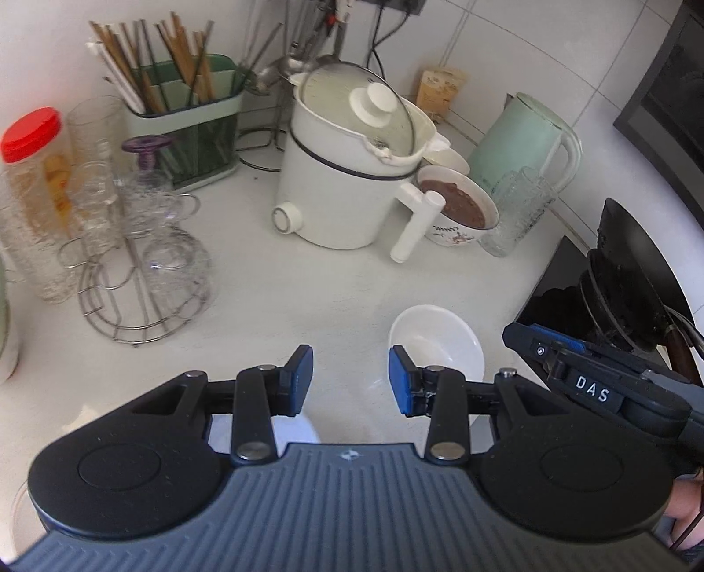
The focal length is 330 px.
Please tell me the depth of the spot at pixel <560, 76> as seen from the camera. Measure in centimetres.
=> around 58.1 centimetres
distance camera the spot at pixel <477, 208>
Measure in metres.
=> around 0.530 metres
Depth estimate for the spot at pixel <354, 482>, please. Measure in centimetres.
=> around 5.1 centimetres
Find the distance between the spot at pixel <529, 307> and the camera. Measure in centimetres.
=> around 48.3 centimetres
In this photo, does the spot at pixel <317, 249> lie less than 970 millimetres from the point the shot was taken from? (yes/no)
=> yes
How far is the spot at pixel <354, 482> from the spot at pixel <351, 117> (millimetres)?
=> around 356 millimetres
